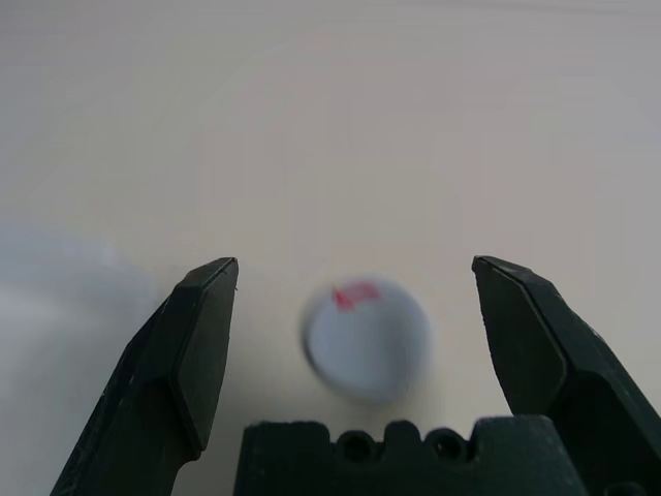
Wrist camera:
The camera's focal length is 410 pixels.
depth to the spot at pixel (567, 223) (centimetres): 19.5
point-to-point distance the spot at pixel (59, 369)–the grey round cap located at (368, 335) (centimetres): 12.7
the grey round cap located at (368, 335) camera distance (centimetres): 16.6
camera range to the spot at pixel (144, 442) (centimetres): 7.6
the spot at pixel (439, 175) depth (centimetres): 22.0
far object the spot at pixel (466, 304) vs the spot at pixel (38, 189): spot at pixel (38, 189)
the spot at pixel (170, 350) vs the spot at pixel (59, 369) nearer camera: spot at pixel (170, 350)
